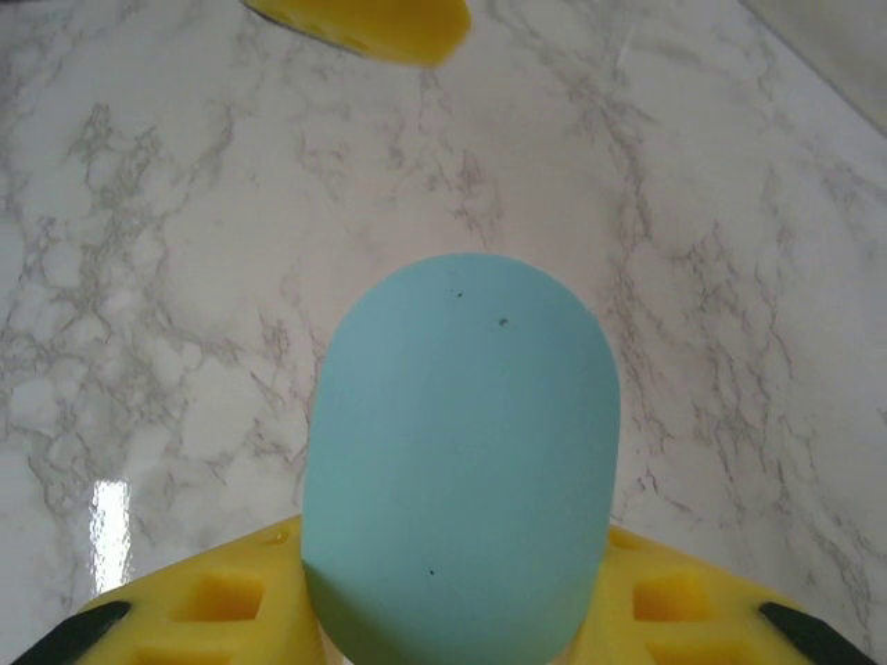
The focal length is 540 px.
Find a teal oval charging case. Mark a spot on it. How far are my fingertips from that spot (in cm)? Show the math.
Where the fingertips would meet: at (451, 538), depth ~ 9.4 cm
Teal oval charging case: at (466, 416), depth ~ 6.6 cm
Ahead = object depth - fingertip depth = 6.6 - 9.4 = -2.8 cm
Right of the fingertips ~ 0.2 cm
Down from the fingertips ~ -2.5 cm
Distance = sqrt(ahead**2 + right**2 + down**2) = sqrt((-2.8)**2 + 0.2**2 + (-2.5)**2) = 3.8 cm
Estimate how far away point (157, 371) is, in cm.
30.1
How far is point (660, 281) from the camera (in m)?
0.348
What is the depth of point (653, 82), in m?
0.458
